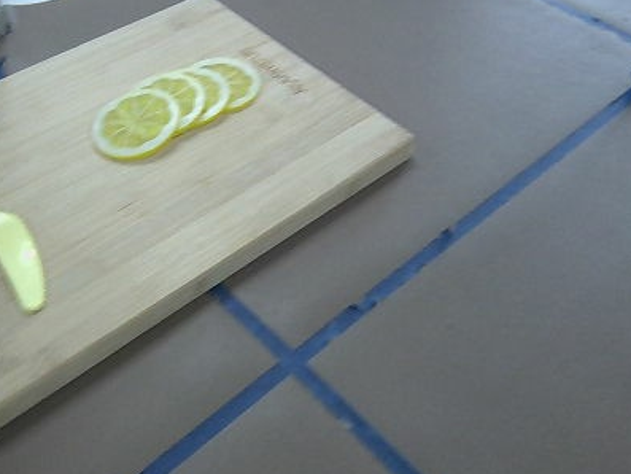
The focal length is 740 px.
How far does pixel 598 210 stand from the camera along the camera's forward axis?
474 mm

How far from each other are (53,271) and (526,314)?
26.7 centimetres

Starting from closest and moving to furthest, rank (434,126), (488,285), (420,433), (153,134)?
(420,433) < (488,285) < (153,134) < (434,126)

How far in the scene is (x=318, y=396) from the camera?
0.382 m

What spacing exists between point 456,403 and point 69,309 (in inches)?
8.26

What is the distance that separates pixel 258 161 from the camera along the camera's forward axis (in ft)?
1.557

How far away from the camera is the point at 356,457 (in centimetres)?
36.1

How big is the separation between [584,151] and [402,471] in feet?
0.888

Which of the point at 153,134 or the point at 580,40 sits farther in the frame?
the point at 580,40

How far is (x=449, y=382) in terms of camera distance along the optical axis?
0.390m

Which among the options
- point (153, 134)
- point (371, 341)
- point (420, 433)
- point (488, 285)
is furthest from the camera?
point (153, 134)

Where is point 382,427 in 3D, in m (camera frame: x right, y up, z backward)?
(0.033, -0.095, -0.372)

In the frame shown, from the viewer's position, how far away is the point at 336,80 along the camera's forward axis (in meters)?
0.561

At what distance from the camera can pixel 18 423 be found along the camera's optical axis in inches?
14.49

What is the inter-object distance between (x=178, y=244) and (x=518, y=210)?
21.5cm

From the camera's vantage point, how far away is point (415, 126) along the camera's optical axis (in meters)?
0.526

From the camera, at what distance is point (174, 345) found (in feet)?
1.313

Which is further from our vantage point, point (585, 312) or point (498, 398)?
point (585, 312)

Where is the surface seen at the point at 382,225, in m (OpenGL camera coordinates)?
(0.042, 0.008, -0.462)

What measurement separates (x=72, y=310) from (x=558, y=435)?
0.258 meters

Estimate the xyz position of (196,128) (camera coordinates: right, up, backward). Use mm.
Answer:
(-80, 73, -495)

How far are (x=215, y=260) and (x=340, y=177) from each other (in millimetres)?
101

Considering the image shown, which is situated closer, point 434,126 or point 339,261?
point 339,261
